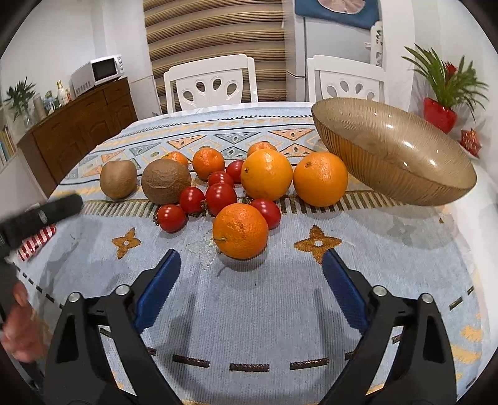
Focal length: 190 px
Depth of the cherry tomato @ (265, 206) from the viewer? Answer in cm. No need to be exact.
17 cm.
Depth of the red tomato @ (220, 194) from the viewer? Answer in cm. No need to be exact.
18 cm.
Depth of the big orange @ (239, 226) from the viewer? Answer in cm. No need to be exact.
14 cm.
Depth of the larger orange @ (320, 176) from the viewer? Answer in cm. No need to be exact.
17 cm.
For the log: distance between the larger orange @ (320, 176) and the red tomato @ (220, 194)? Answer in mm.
96 mm.
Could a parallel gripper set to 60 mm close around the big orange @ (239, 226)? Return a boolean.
True
